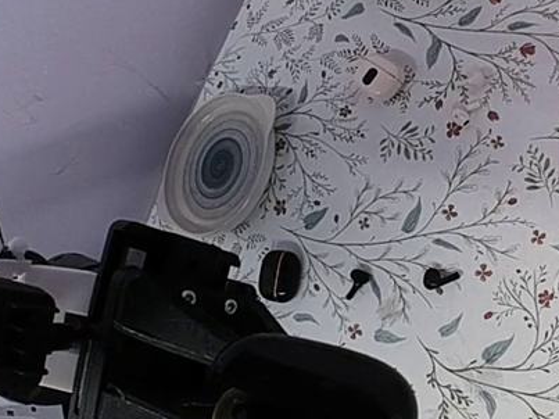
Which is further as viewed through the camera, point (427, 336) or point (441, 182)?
point (441, 182)

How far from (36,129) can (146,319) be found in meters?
0.548

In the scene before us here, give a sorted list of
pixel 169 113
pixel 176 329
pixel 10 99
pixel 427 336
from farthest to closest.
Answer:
1. pixel 169 113
2. pixel 10 99
3. pixel 427 336
4. pixel 176 329

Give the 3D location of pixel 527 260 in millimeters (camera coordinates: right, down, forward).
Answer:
(199, 41, 342)

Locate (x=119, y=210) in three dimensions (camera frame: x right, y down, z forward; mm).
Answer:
(-255, 1, 728)

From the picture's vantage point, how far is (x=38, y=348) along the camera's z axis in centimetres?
13.7

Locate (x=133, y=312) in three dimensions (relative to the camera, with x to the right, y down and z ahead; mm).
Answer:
(-51, 36, 157)

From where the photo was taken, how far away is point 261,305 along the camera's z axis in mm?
194

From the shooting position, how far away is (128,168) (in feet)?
2.342

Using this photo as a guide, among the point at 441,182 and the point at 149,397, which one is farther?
the point at 441,182

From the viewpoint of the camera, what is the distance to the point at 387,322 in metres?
0.410

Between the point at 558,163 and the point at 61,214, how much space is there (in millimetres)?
642

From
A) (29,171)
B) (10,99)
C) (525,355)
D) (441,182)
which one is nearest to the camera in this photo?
(525,355)

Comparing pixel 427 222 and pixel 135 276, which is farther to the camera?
pixel 427 222

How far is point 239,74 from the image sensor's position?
629 mm

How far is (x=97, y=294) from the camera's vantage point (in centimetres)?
17.6

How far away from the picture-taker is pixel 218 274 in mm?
202

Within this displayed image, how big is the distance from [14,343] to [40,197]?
56.9cm

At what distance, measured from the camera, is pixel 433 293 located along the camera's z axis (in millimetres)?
389

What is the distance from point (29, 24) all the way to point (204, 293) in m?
0.542

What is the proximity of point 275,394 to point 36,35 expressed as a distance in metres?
0.612

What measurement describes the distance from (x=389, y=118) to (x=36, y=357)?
39.9cm

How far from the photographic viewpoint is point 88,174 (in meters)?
0.671
